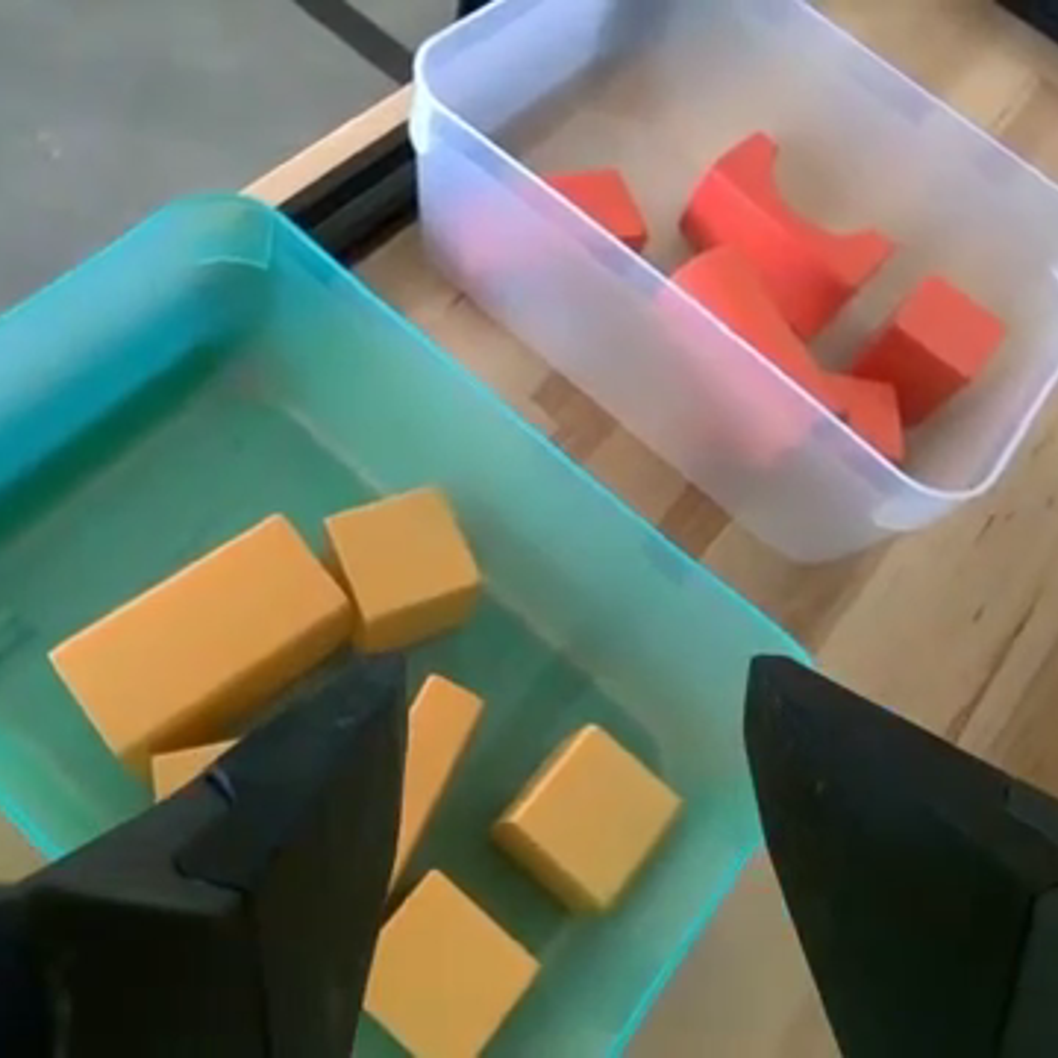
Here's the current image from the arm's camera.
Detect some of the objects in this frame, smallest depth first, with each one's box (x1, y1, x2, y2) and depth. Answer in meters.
- orange block: [364, 870, 538, 1058], 0.192 m
- orange block: [50, 514, 353, 761], 0.208 m
- orange block: [494, 726, 682, 914], 0.211 m
- orange block: [326, 488, 482, 652], 0.226 m
- red block: [658, 253, 820, 470], 0.248 m
- orange block: [852, 276, 1005, 423], 0.294 m
- orange block: [682, 132, 893, 338], 0.297 m
- orange block: [544, 168, 649, 253], 0.306 m

